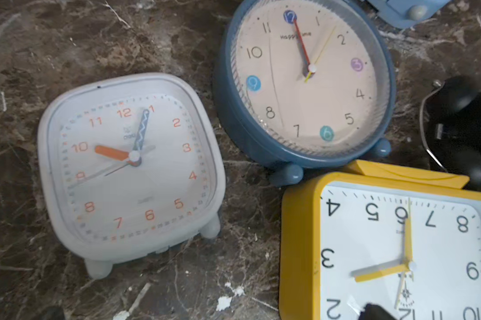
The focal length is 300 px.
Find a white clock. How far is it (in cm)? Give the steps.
Pixel: (132, 167)
Edge pixels: (98, 82), (158, 251)
Span in the image = sqrt((158 - 98)^2 + (251 - 82)^2) = 179 px
Actual span: about 9.2 cm
Depth = focal length * actual span / span in the image = 300 * 9.2 / 179 = 15.4 cm
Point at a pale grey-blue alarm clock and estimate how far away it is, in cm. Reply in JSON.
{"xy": [305, 72], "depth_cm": 20.1}
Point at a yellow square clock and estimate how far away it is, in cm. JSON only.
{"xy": [390, 239], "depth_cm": 19.0}
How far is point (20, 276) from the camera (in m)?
0.170
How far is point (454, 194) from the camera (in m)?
0.194
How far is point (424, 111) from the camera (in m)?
0.248
